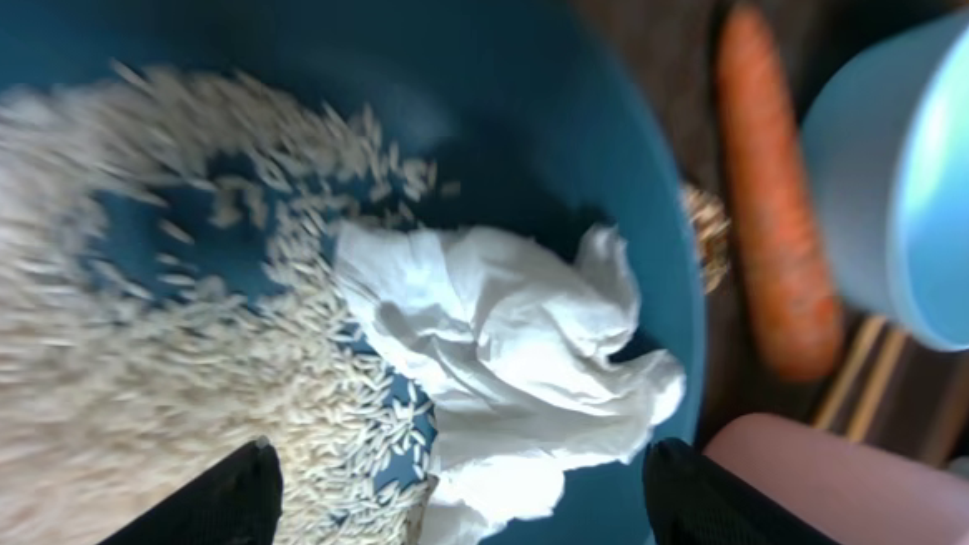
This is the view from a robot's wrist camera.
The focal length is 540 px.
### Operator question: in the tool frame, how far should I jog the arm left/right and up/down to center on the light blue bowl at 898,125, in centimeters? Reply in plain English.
Aligning the claw with the light blue bowl at 898,125 in the tool frame takes 13.0 cm right and 4.3 cm up.

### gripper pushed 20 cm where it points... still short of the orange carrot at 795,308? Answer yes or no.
no

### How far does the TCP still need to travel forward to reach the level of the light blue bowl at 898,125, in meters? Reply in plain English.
The light blue bowl at 898,125 lies ahead of the gripper tips, along the gripper axis, by 0.093 m.

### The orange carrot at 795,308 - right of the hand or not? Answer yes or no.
yes

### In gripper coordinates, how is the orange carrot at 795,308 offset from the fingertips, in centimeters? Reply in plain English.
In the end effector's own frame, reaching the orange carrot at 795,308 takes a move of 11.6 cm right, 2.0 cm down and 9.3 cm forward.

